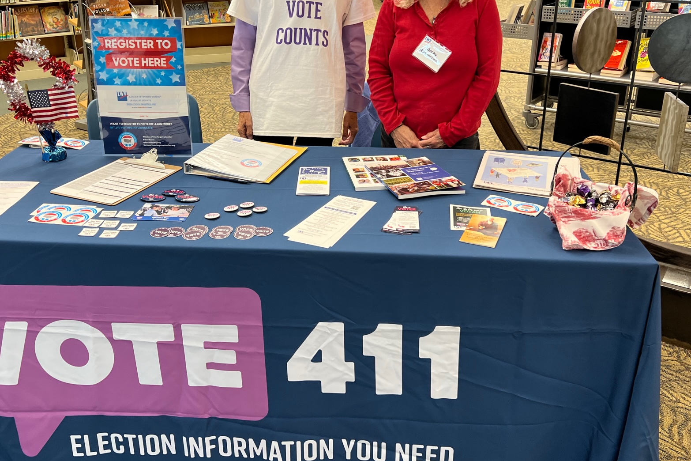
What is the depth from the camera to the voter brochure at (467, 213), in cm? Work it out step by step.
Opposite edges: (449, 212), (490, 214)
Actual size across the line of sight ≈ 10.8 cm
Apparent size = √((490 − 449)² + (214 − 212)²) = 41 px
Focal length ≈ 600 px
Depth = focal length × actual size / apparent size = 600 × 10.8 / 41 = 158.0 cm
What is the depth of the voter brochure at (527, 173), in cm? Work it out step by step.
Opposite edges: (478, 169), (580, 177)
Actual size across the line of sight ≈ 31.6 cm
Apparent size = √((580 − 478)² + (177 − 169)²) = 102 px
Depth = focal length × actual size / apparent size = 600 × 31.6 / 102 = 185.9 cm
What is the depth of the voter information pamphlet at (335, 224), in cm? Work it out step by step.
Opposite edges: (284, 235), (375, 202)
Actual size across the line of sight ≈ 25.1 cm
Apparent size = √((375 − 284)² + (235 − 202)²) = 97 px
Depth = focal length × actual size / apparent size = 600 × 25.1 / 97 = 155.3 cm
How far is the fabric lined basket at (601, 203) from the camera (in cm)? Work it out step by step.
Opposite edges: (553, 222), (632, 162)
Actual size across the line of sight ≈ 23.2 cm
Apparent size = √((632 − 553)² + (222 − 162)²) = 99 px
Depth = focal length × actual size / apparent size = 600 × 23.2 / 99 = 140.6 cm
